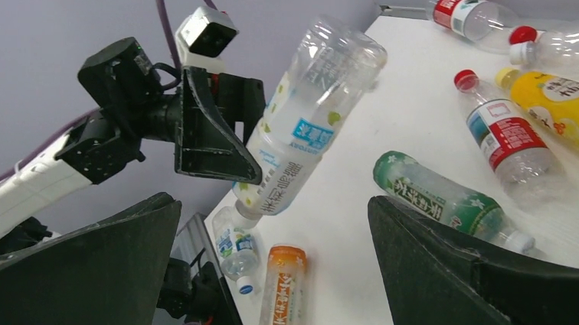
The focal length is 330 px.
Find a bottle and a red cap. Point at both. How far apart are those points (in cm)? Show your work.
Bottle: at (449, 203), depth ≈ 40.0 cm
Red cap: at (523, 34), depth ≈ 47.9 cm
Gap in the image plane ≈ 27.9 cm
Depth gap = 47.9 − 40.0 = 7.9 cm
Distance = √(gap in the image plane² + depth gap²) = √(27.9² + 7.9²) = 29.0 cm
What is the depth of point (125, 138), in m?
0.36
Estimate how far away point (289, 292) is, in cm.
51.0
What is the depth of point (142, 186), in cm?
82.7
